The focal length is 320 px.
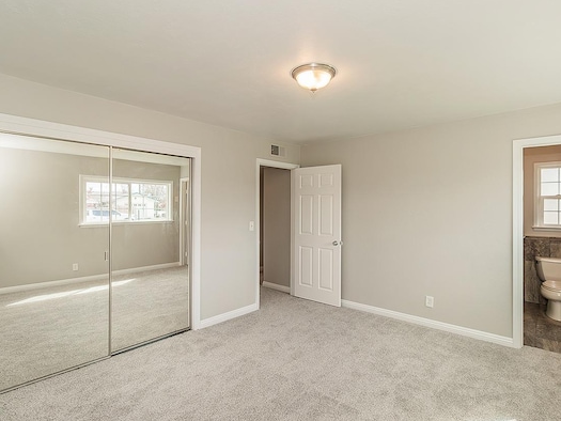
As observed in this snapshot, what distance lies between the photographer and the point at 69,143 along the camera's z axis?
9.46 feet

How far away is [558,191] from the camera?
457 cm

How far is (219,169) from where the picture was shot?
4.03 metres

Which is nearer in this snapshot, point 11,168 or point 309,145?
point 11,168

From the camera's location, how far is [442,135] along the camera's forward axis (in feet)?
12.4

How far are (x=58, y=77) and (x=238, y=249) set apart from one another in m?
2.66

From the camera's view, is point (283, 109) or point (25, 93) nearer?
point (25, 93)

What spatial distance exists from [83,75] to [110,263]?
173cm

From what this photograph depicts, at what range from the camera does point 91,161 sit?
3.03 m

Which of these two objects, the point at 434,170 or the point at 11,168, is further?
the point at 434,170

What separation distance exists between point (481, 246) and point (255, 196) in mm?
2854

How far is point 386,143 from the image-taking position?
4.27m

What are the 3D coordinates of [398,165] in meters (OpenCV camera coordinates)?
(1.56, -0.60, 4.17)

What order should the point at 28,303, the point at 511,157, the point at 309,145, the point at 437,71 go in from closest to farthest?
1. the point at 437,71
2. the point at 28,303
3. the point at 511,157
4. the point at 309,145

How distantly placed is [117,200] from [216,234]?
1.24 metres

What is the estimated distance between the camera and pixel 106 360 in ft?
9.94

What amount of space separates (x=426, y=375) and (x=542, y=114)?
2.77 m

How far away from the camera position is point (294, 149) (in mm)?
5145

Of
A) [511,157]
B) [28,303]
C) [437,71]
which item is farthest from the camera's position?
[511,157]

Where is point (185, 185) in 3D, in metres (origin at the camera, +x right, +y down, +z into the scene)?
(-1.13, -0.30, 3.77)

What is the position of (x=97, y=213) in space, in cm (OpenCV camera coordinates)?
(-177, 3, 307)

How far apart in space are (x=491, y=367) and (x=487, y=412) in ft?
2.62

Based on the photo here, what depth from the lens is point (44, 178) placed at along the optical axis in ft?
9.23
